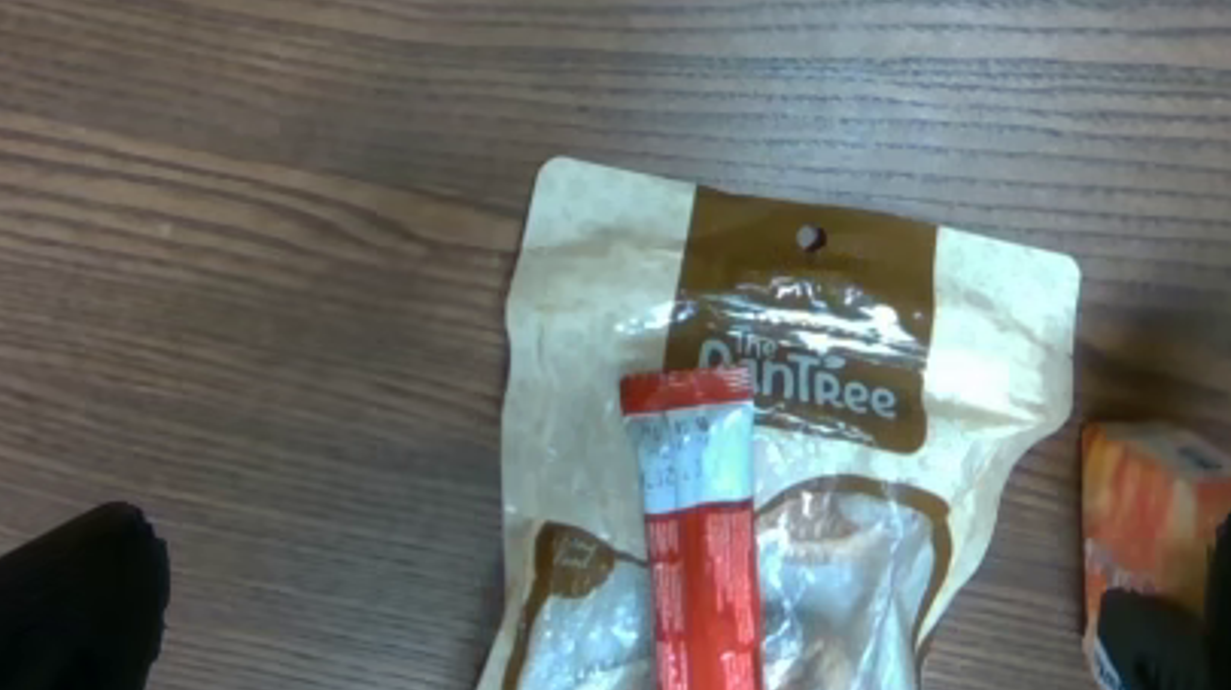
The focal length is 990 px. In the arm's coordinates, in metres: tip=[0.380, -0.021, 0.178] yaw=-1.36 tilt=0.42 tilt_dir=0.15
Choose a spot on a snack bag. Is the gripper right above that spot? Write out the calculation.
Snack bag: pixel (895, 320)
Going straight down, the gripper lands at: (653, 319)
Offset right in the picture ≈ 0.065 m
Offset up in the picture ≈ -0.001 m
Picture right, in the arm's axes = (cos(yaw), sin(yaw)) = (cos(-1.36), sin(-1.36)) = (0.209, -0.978)
Picture up, in the arm's axes = (-sin(yaw), cos(yaw)) = (0.978, 0.209)
Move = offset right × picture right + offset up × picture up = 0.065 × (0.209, -0.978) + (-0.001) × (0.978, 0.209) = (0.013, -0.064) m
Goal = tip + move = (0.380, -0.021) + (0.013, -0.064) = (0.393, -0.085) m
Length of the move = √(0.013² + (-0.064)²) = 0.065 m
Lined up (within 0.02 m)? 0.065 ≥ 0.02, so no
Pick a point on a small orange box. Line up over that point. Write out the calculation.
Small orange box: pixel (1165, 484)
Going straight down, the gripper lands at: (653, 319)
Offset right in the picture ≈ 0.126 m
Offset up in the picture ≈ -0.037 m
Picture right, in the arm's axes = (cos(yaw), sin(yaw)) = (cos(-1.36), sin(-1.36)) = (0.209, -0.978)
Picture up, in the arm's axes = (-sin(yaw), cos(yaw)) = (0.978, 0.209)
Move = offset right × picture right + offset up × picture up = 0.126 × (0.209, -0.978) + (-0.037) × (0.978, 0.209) = (-0.010, -0.131) m
Goal = tip + move = (0.380, -0.021) + (-0.010, -0.131) = (0.370, -0.152) m
Length of the move = √((-0.010)² + (-0.131)²) = 0.131 m
Lined up before moving (within 0.02 m)? 0.131 ≥ 0.02, so no
